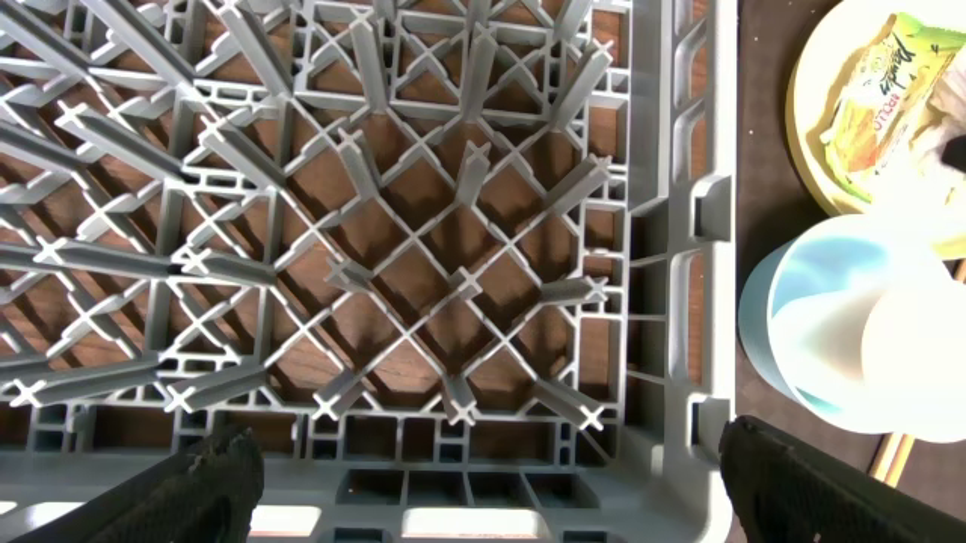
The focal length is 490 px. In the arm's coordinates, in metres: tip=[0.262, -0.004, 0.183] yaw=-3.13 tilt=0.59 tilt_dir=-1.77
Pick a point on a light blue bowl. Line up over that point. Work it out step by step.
Light blue bowl: pixel (853, 254)
Going straight down, the gripper lands at: (439, 369)
Error right in the picture ≈ 0.246 m
Error up in the picture ≈ 0.071 m
Picture right, in the arm's axes = (cos(yaw), sin(yaw)) = (cos(-3.13), sin(-3.13)) = (-1.000, -0.012)
Picture up, in the arm's axes = (-sin(yaw), cos(yaw)) = (0.012, -1.000)
Move = error right × picture right + error up × picture up = 0.246 × (-1.000, -0.012) + 0.071 × (0.012, -1.000) = (-0.245, -0.074) m
Target = tip + move = (0.262, -0.004) + (-0.245, -0.074) = (0.017, -0.078) m
Distance to move = √((-0.245)² + (-0.074)²) = 0.256 m
Lined up to begin with (within 0.02 m)? 0.256 ≥ 0.02, so no
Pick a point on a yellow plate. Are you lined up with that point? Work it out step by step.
Yellow plate: pixel (850, 27)
Going straight down, the gripper lands at: (439, 369)
Error right in the picture ≈ 0.264 m
Error up in the picture ≈ 0.223 m
Picture right, in the arm's axes = (cos(yaw), sin(yaw)) = (cos(-3.13), sin(-3.13)) = (-1.000, -0.012)
Picture up, in the arm's axes = (-sin(yaw), cos(yaw)) = (0.012, -1.000)
Move = error right × picture right + error up × picture up = 0.264 × (-1.000, -0.012) + 0.223 × (0.012, -1.000) = (-0.261, -0.226) m
Target = tip + move = (0.262, -0.004) + (-0.261, -0.226) = (0.001, -0.230) m
Distance to move = √((-0.261)² + (-0.226)²) = 0.345 m
Lined up (within 0.02 m)? 0.345 ≥ 0.02, so no
